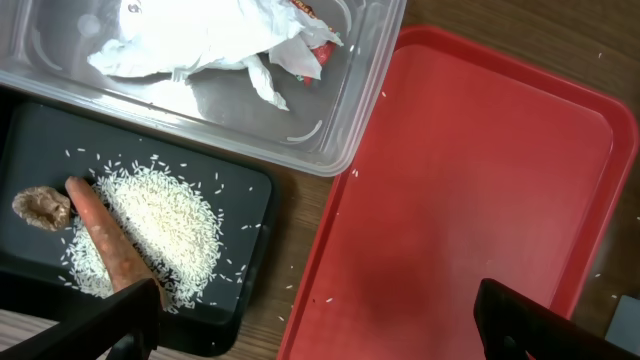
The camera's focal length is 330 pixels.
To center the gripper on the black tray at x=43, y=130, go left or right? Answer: Left!
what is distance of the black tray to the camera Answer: 30.0 cm or so.
